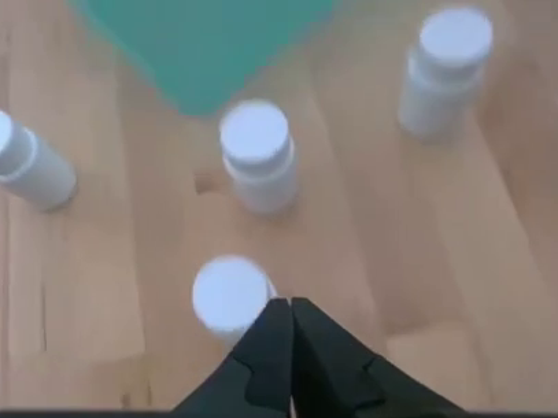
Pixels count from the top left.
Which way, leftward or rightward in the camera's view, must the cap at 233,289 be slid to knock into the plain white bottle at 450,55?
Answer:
rightward
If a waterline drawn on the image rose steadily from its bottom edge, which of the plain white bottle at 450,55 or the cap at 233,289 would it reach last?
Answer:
the plain white bottle
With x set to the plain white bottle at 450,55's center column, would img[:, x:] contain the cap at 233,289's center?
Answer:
no
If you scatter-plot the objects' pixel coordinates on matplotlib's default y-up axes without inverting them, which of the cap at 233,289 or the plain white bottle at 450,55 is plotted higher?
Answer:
the cap
